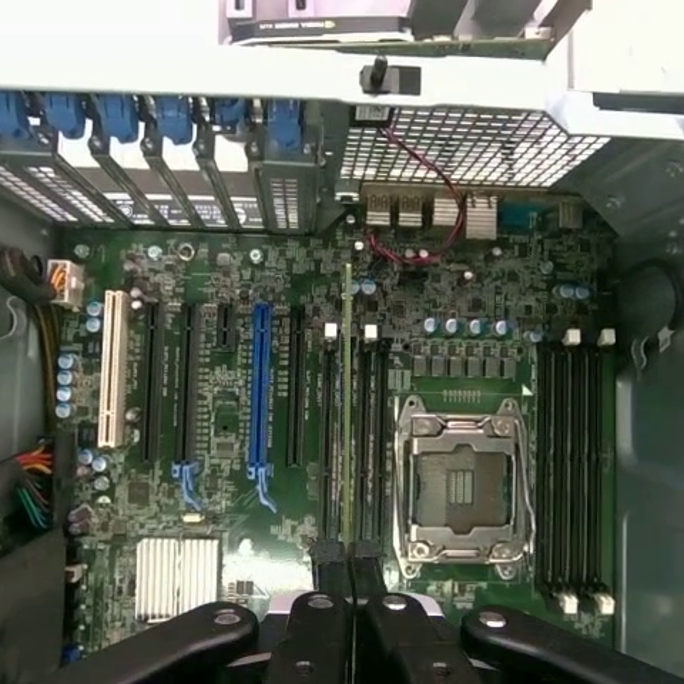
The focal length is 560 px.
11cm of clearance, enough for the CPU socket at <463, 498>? yes
